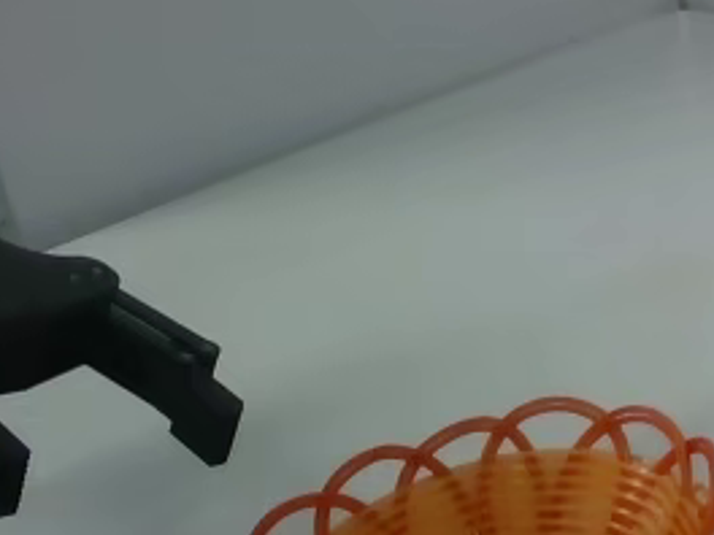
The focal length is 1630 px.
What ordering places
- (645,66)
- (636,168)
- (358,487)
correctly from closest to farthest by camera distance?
(358,487), (636,168), (645,66)

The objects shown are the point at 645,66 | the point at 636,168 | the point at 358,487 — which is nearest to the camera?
the point at 358,487

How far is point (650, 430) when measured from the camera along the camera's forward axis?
0.53 metres

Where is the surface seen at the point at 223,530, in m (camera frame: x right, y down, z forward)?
(-0.045, 0.089, 0.548)

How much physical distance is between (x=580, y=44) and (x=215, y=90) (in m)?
0.21

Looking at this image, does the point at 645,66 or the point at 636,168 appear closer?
the point at 636,168

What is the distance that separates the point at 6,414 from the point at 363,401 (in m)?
0.17

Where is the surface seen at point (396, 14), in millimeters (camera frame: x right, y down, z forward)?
(21, -139, 914)

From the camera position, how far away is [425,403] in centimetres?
59.3

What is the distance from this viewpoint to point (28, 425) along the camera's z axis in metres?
0.67

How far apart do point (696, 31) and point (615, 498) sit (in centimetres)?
49.9

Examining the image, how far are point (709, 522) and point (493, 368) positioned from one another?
20.1 centimetres

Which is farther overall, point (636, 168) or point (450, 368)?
point (636, 168)

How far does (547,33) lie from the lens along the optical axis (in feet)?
3.09

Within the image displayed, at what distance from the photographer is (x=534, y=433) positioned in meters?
0.55

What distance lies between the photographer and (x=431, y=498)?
0.49 meters

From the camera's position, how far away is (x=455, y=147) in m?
0.85

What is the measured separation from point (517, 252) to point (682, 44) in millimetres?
250

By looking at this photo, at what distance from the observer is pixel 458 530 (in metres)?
0.49

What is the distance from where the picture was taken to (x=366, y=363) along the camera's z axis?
2.097 ft

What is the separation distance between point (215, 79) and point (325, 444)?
36.1cm

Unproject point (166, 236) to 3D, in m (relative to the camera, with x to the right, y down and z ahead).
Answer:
(-0.099, -0.016, 0.850)
